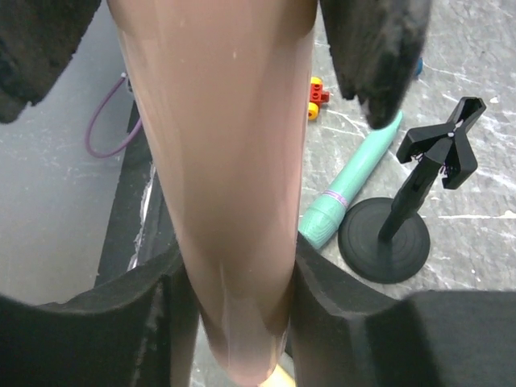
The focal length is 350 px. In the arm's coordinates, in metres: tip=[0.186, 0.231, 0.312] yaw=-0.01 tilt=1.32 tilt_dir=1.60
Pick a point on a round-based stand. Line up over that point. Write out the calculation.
Round-based stand: pixel (389, 261)
Going straight down, the gripper lands at: (243, 235)
Offset right in the picture ≈ 0.123 m
Offset up in the picture ≈ 0.057 m (measured in the arm's xy plane; from this camera angle, the point appears below the landing spot)
Picture right, in the arm's axes = (cos(yaw), sin(yaw)) = (cos(-0.01), sin(-0.01)) = (1.000, -0.010)
Picture up, in the arm's axes = (-sin(yaw), cos(yaw)) = (0.010, 1.000)
Move = offset right * picture right + offset up * picture up = 0.123 * (1.000, -0.010) + 0.057 * (0.010, 1.000) = (0.124, 0.056) m
Target = tip + move = (0.186, 0.231) + (0.124, 0.056) = (0.310, 0.287) m
Distance to move = sqrt(0.124^2 + 0.056^2) = 0.136 m
Lined up already (within 0.02 m)? 0.136 >= 0.02, so no
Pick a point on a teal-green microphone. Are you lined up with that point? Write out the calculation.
Teal-green microphone: pixel (322, 217)
Going straight down, the gripper lands at: (243, 235)
Offset right in the picture ≈ 0.047 m
Offset up in the picture ≈ 0.107 m
Picture right, in the arm's axes = (cos(yaw), sin(yaw)) = (cos(-0.01), sin(-0.01)) = (1.000, -0.010)
Picture up, in the arm's axes = (-sin(yaw), cos(yaw)) = (0.010, 1.000)
Move = offset right * picture right + offset up * picture up = 0.047 * (1.000, -0.010) + 0.107 * (0.010, 1.000) = (0.048, 0.107) m
Target = tip + move = (0.186, 0.231) + (0.048, 0.107) = (0.234, 0.338) m
Distance to move = sqrt(0.048^2 + 0.107^2) = 0.117 m
Lined up (within 0.02 m)? 0.117 >= 0.02, so no
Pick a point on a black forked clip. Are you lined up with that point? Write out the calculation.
Black forked clip: pixel (422, 144)
Going straight down, the gripper lands at: (243, 235)
Offset right in the picture ≈ 0.114 m
Offset up in the picture ≈ 0.093 m
Picture right, in the arm's axes = (cos(yaw), sin(yaw)) = (cos(-0.01), sin(-0.01)) = (1.000, -0.010)
Picture up, in the arm's axes = (-sin(yaw), cos(yaw)) = (0.010, 1.000)
Move = offset right * picture right + offset up * picture up = 0.114 * (1.000, -0.010) + 0.093 * (0.010, 1.000) = (0.115, 0.092) m
Target = tip + move = (0.186, 0.231) + (0.115, 0.092) = (0.301, 0.323) m
Distance to move = sqrt(0.115^2 + 0.092^2) = 0.147 m
Lined up (within 0.02 m)? 0.147 >= 0.02, so no
